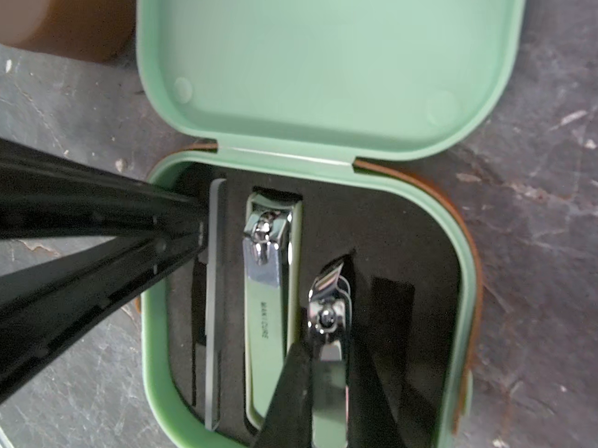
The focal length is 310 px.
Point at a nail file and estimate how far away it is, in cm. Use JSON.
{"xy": [214, 304], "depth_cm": 11.1}
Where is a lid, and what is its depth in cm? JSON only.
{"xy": [327, 16], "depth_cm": 8.7}
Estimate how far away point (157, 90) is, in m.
0.106
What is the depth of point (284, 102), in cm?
9.6
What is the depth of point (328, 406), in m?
0.087
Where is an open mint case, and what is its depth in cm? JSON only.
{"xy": [152, 328], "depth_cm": 12.0}
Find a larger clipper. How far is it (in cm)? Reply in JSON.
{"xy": [267, 285], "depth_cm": 9.9}
